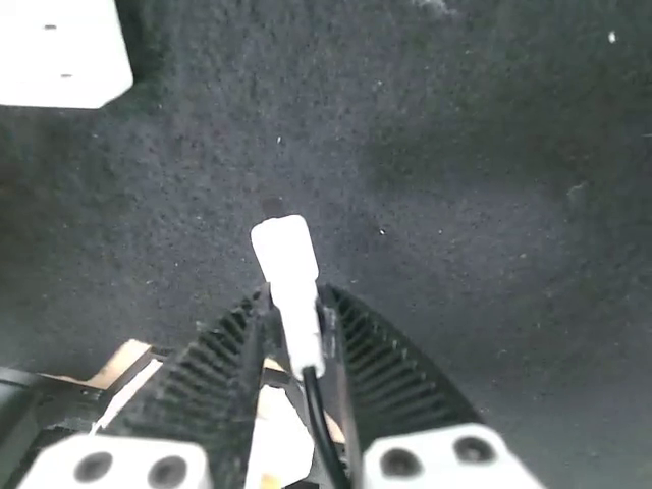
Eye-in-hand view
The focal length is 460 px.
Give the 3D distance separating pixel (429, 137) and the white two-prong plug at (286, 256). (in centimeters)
5.6 centimeters
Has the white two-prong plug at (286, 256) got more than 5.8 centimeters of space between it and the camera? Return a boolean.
True
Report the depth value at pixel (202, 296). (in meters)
0.190 meters
